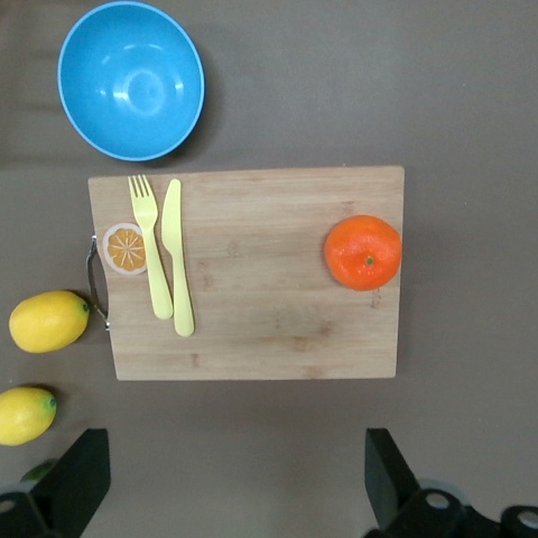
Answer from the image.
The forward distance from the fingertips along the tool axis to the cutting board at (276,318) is thirty-two centimetres.
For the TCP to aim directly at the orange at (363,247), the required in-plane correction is ten centimetres right and seven centimetres up.
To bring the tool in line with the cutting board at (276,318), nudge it right.
